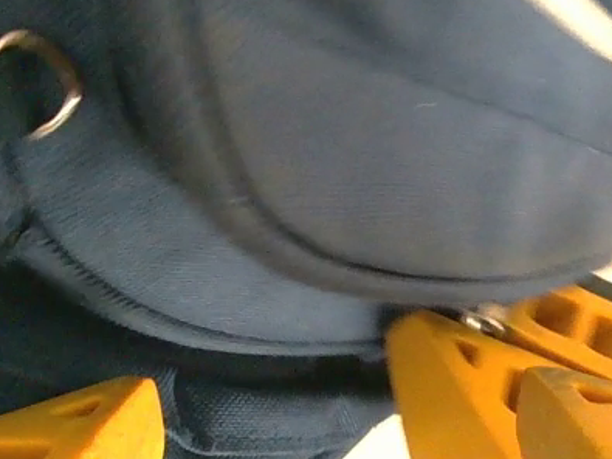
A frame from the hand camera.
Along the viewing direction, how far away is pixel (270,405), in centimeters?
Around 11.8 centimeters.
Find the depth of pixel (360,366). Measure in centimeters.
Around 12.8 centimeters.
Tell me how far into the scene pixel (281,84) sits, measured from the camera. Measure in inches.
Around 3.1 inches.
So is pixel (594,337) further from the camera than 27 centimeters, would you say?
No.
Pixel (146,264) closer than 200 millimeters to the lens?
Yes.
